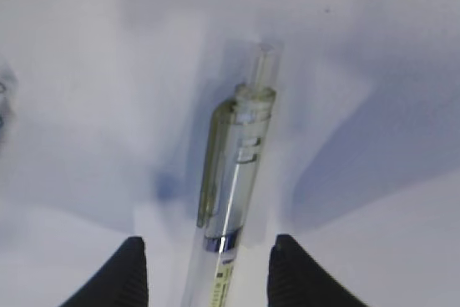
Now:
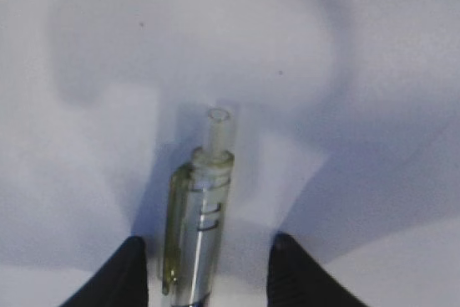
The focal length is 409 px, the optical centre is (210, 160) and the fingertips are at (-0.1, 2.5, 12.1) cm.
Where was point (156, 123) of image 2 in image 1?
[202, 56]
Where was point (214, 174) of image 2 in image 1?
[257, 108]
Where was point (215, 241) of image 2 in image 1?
[252, 174]
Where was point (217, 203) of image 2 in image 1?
[257, 137]
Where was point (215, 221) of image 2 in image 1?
[254, 155]
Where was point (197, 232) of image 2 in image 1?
[235, 164]
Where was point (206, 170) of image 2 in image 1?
[249, 103]
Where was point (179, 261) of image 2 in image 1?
[214, 195]
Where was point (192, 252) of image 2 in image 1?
[229, 184]
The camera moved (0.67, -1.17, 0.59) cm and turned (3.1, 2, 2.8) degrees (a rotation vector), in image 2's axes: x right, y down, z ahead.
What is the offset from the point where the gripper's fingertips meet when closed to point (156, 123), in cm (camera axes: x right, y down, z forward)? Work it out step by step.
Same point in image 1: (202, 56)
Lens distortion: small
With the camera's turn undone = (202, 56) rotated by (-3.1, -2, -2.8) degrees = (183, 80)
Parallax in y = 80 − 123 = -43 px
Pixels from centre = 80 − 160 = -80 px
Depth = (focal length × move down − pixels from centre × move ahead) ÷ parallax = (409 × (-1.17) − (-80) × 0.59) ÷ (-43) = (-478.53 − (-47.2)) ÷ (-43) = -431.33 ÷ (-43) = 10.0 cm
Right of the camera = (x − centre x) × depth ÷ focal length = (156 − 210) × 10.0 ÷ 409 = -1.3 cm
Down from the camera = (y − centre y) × depth ÷ focal length = (123 − 160) × 10.0 ÷ 409 = -0.9 cm
From the fingertips = (right, down, depth) − fingertips = (-1.3, -0.9, 10.0) − (-0.1, 2.5, 12.1) = (-1.2, -3.4, -2.1) cm
Would closing now pinch that exact spot? no
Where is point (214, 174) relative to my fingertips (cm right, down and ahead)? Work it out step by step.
Same point in image 1: (257, 108)
Lens distortion: small
With the camera's turn undone = (257, 108) rotated by (-3.1, -2, -2.8) degrees = (240, 129)
Parallax in y = 129 − 174 = -45 px
Pixels from centre = 129 − 160 = -31 px
Depth = (focal length × move down − pixels from centre × move ahead) ÷ parallax = (409 × (-1.17) − (-31) × 0.59) ÷ (-45) = (-478.53 − (-18.29)) ÷ (-45) = -460.24 ÷ (-45) = 10.2 cm
Right of the camera = (x − centre x) × depth ÷ focal length = (214 − 210) × 10.2 ÷ 409 = 0.1 cm
Down from the camera = (y − centre y) × depth ÷ focal length = (174 − 160) × 10.2 ÷ 409 = 0.3 cm
From the fingertips = (right, down, depth) − fingertips = (0.1, 0.3, 10.2) − (-0.1, 2.5, 12.1) = (0.2, -2.2, -1.9) cm
Would closing now pinch that exact spot? no
